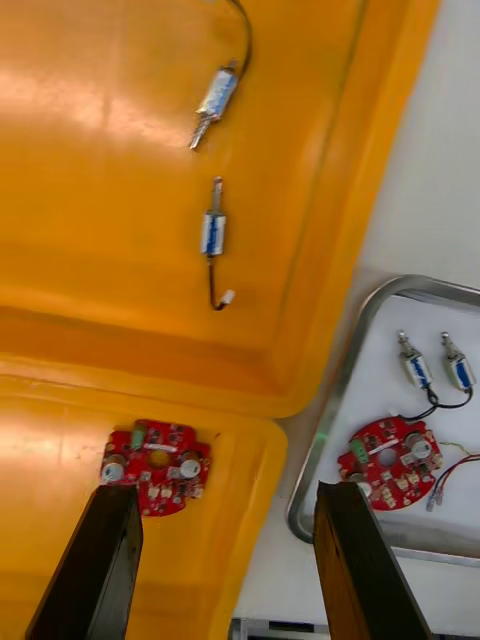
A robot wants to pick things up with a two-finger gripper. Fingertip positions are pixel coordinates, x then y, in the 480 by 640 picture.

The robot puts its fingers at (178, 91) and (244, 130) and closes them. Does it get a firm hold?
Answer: Yes

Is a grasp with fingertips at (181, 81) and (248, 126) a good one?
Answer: Yes

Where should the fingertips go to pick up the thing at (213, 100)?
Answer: [[188, 97], [235, 124]]

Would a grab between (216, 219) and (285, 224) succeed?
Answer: No

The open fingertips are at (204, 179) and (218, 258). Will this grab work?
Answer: No

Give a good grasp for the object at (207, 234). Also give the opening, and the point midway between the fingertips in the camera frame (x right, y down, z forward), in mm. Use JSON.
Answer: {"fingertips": [[187, 220], [237, 221]], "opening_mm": 36, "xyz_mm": [-13, -65, 284]}

